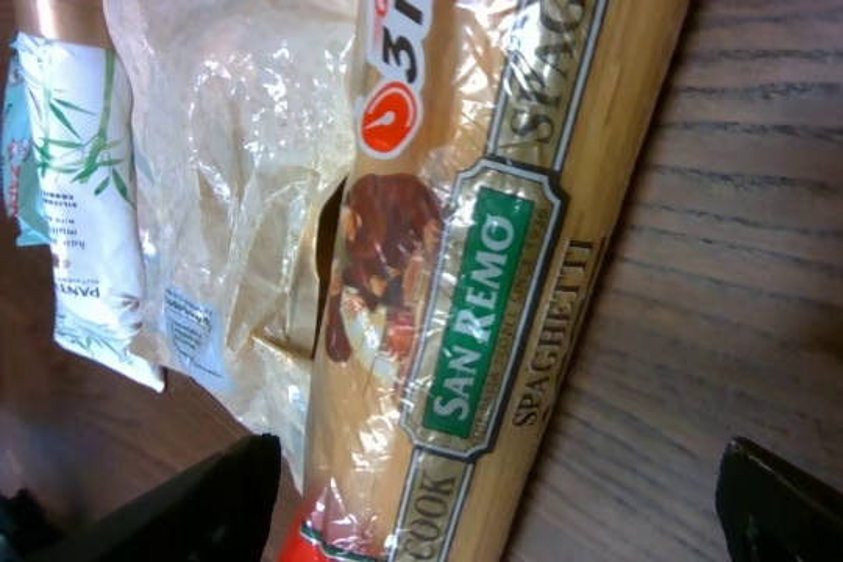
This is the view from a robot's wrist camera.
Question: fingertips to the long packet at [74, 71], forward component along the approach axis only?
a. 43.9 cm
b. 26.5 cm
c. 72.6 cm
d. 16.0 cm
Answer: d

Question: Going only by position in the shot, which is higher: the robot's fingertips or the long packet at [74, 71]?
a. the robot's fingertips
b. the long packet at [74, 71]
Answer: b

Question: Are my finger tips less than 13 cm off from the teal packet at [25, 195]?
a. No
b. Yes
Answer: a

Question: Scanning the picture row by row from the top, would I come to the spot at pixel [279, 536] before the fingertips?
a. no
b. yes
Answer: a

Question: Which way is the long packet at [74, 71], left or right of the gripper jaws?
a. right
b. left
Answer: b

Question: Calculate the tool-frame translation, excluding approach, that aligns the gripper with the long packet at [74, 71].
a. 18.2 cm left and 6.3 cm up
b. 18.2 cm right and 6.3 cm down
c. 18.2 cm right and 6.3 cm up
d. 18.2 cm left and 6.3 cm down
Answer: a

